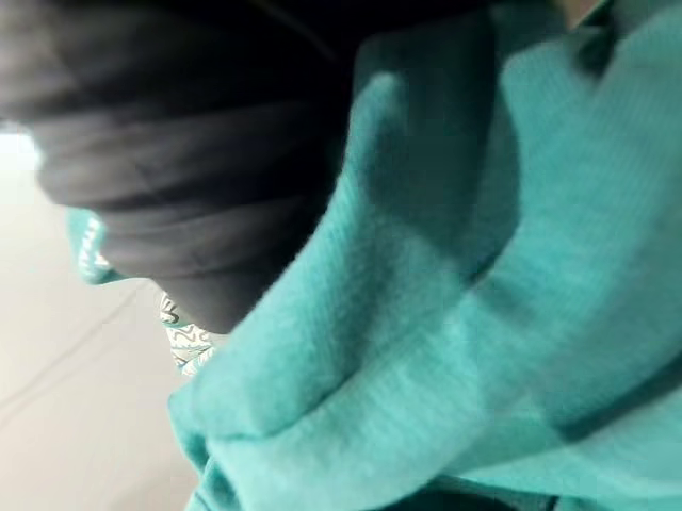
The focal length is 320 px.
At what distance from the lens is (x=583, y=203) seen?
0.147ft

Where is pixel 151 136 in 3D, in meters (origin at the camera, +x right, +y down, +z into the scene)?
(-0.032, -0.023, 0.056)

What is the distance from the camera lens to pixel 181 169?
2.37 inches

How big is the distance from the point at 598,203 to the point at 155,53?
67 mm

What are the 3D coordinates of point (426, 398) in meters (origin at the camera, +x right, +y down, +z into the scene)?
(0.014, 0.020, 0.050)

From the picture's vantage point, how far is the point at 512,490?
0.218 ft

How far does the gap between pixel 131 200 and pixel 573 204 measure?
0.248ft

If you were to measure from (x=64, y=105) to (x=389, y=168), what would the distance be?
0.053 m

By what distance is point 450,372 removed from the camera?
5.0 cm

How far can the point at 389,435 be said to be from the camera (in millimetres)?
52

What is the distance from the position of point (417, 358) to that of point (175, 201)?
53mm

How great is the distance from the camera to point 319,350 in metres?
0.054

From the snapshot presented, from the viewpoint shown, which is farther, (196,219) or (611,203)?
(196,219)

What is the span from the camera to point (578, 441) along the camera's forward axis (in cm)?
5.3

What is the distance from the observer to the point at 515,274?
5.0cm

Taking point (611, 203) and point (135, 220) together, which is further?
point (135, 220)

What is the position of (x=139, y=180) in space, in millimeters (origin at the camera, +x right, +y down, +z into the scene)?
(-36, -16, 61)

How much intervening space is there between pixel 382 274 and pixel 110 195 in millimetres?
54

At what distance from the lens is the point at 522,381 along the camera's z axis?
0.161 ft

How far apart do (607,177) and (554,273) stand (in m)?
0.014
